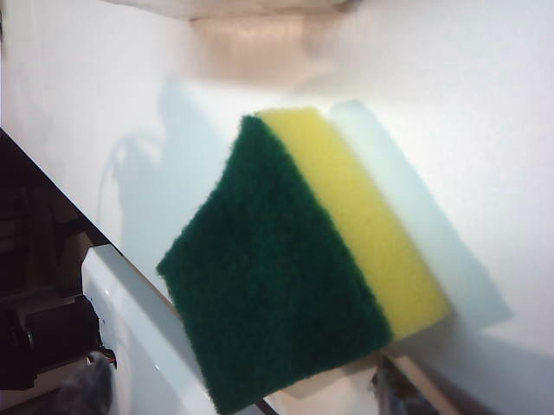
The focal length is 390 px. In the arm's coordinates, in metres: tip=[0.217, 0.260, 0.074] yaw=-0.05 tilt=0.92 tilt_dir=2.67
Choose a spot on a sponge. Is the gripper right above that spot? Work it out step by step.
Sponge: pixel (286, 269)
Where the gripper would land: (310, 330)
Offset right in the image ≈ -0.010 m
Offset up in the image ≈ 0.016 m
Image right, in the arm's axes = (cos(yaw), sin(yaw)) = (cos(-0.05), sin(-0.05)) = (0.999, -0.050)
Image up, in the arm's axes = (-sin(yaw), cos(yaw)) = (0.050, 0.999)
Move = offset right × image right + offset up × image up = -0.010 × (0.999, -0.050) + 0.016 × (0.050, 0.999) = (-0.009, 0.016) m
Goal = tip + move = (0.217, 0.260) + (-0.009, 0.016) = (0.208, 0.276) m
Length of the move = √((-0.009)² + 0.016²) = 0.018 m
Lined up (within 0.02 m)? 0.018 < 0.02, so yes
